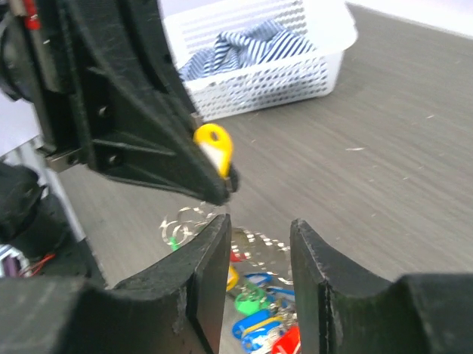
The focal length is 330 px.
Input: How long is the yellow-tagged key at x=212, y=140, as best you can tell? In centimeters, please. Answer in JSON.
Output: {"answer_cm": 2.4}
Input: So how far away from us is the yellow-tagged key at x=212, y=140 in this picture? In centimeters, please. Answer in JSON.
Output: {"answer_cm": 16.8}
